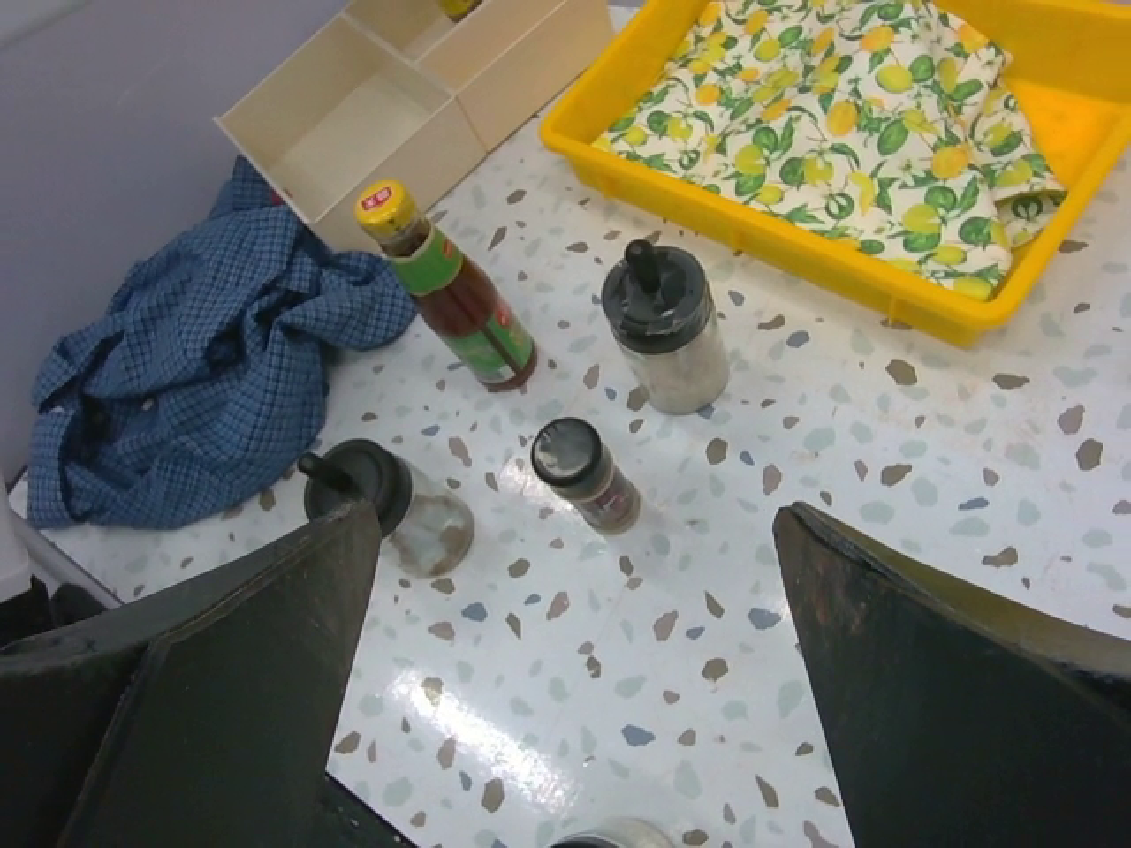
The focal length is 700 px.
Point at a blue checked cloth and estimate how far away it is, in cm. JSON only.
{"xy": [179, 405], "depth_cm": 57.3}
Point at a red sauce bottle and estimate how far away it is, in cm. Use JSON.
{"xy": [456, 299], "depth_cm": 43.9}
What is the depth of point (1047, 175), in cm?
44.6
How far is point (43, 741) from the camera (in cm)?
5.9
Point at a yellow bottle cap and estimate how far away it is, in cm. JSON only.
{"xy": [386, 207], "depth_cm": 37.8}
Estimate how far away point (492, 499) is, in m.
0.50
